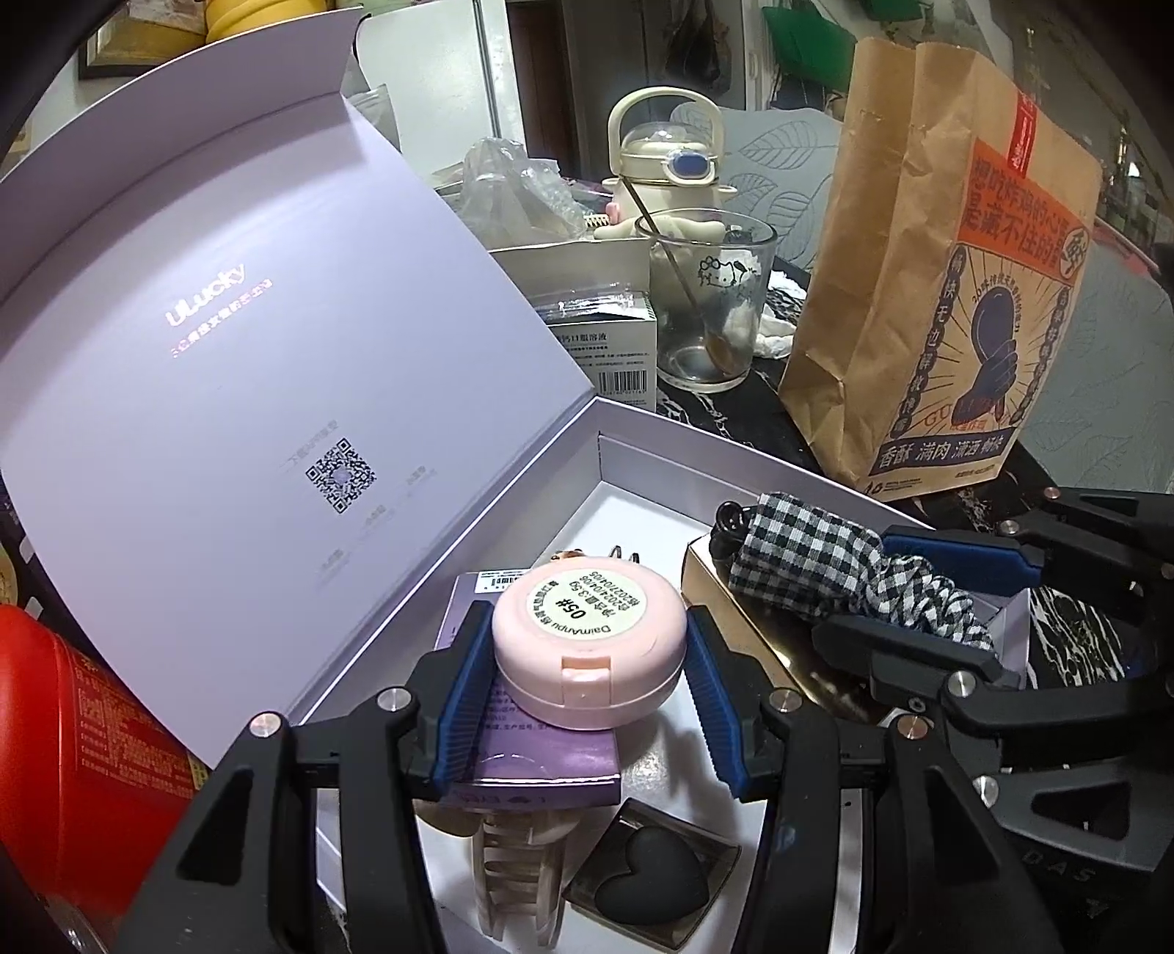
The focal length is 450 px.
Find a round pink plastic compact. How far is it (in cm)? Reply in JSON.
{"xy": [588, 650], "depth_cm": 9.6}
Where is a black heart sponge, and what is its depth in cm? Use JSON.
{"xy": [650, 878], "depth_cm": 9.8}
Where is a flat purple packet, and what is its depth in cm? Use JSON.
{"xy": [544, 771], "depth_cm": 8.5}
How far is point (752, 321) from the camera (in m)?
0.262
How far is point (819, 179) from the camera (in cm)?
41.9
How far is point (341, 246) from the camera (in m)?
0.138
